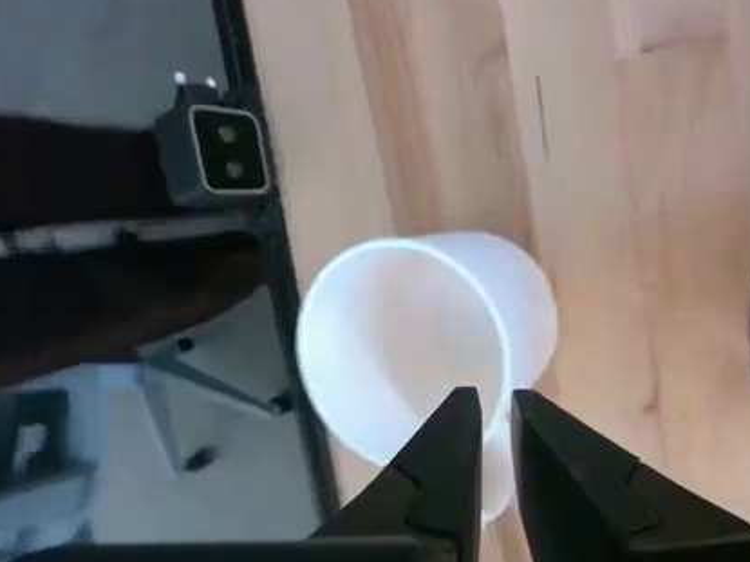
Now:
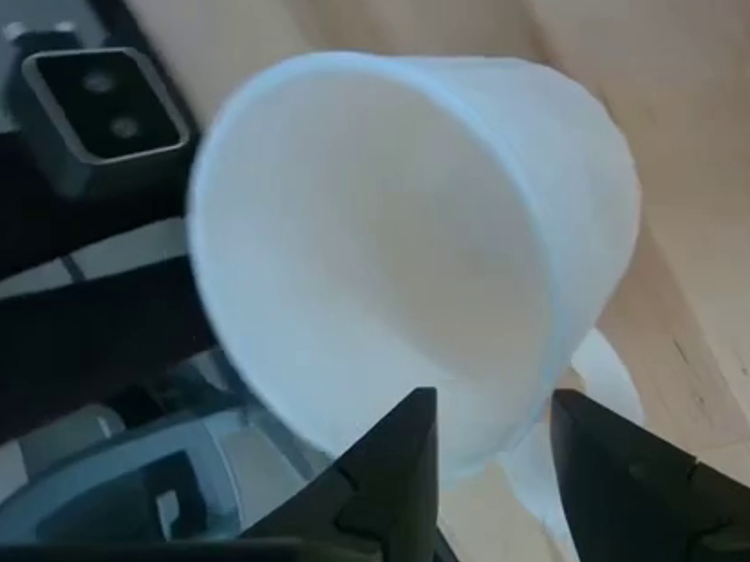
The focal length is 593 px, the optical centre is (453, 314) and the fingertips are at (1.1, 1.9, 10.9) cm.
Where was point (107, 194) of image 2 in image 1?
[203, 209]
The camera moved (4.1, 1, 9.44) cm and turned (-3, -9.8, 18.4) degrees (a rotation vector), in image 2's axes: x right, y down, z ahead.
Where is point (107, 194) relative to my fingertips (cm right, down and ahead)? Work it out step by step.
Same point in image 1: (203, 209)
Lens distortion: small
With the camera's turn undone = (203, 209) rotated by (3, 9.8, -18.4) degrees = (289, 249)
Parallax in x = 289 − 107 = 182 px
Pixels from centre = 289 − 453 = -164 px
Depth = (focal length × move right − pixels from centre × move ahead) ÷ parallax = (593 × 4.1 − (-164) × 9.44) ÷ 182 = (2431.3 − (-1548.16)) ÷ 182 = 3979.46 ÷ 182 = 21.9 cm
Right of the camera = (x − centre x) × depth ÷ focal length = (107 − 453) × 21.9 ÷ 593 = -12.8 cm
Down from the camera = (y − centre y) × depth ÷ focal length = (194 − 314) × 21.9 ÷ 593 = -4.4 cm
From the fingertips = (right, down, depth) − fingertips = (-12.8, -4.4, 21.9) − (1.1, 1.9, 10.9) = (-13.9, -6.3, 11.0) cm
Would closing now pinch that exact spot? no
